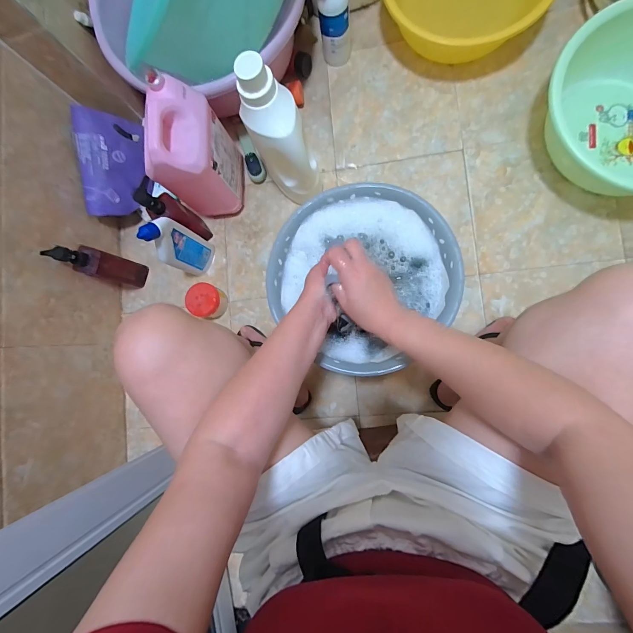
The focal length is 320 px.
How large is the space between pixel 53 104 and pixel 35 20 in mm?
121

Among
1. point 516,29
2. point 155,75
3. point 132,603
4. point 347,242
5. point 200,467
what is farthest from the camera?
point 516,29

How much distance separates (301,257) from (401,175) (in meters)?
0.346

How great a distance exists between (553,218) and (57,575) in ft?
3.078

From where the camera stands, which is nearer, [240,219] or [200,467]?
[200,467]

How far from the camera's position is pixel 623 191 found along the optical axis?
2.026 ft

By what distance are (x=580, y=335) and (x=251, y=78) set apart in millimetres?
517

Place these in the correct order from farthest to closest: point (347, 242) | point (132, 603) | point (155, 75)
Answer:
1. point (155, 75)
2. point (347, 242)
3. point (132, 603)

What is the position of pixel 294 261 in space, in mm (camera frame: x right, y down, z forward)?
(-35, -91, 519)

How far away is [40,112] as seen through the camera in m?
0.552

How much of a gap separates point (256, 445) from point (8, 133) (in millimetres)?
630

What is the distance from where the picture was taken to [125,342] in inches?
11.97

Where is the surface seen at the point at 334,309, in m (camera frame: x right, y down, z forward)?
(0.024, -0.009, 0.410)

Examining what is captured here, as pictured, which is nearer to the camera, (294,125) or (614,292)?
(614,292)

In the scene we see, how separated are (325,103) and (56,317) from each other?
68.6cm

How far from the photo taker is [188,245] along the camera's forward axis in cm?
63.7

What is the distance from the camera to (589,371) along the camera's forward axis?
0.281 metres

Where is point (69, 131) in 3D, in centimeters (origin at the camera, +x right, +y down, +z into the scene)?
(-46.7, -35.0, 59.6)

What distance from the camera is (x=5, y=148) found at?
0.492 meters

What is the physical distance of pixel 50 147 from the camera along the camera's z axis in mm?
564

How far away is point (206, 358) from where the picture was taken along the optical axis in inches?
13.34

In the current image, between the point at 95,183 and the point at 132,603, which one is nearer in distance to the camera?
the point at 132,603

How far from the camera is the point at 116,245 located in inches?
27.56
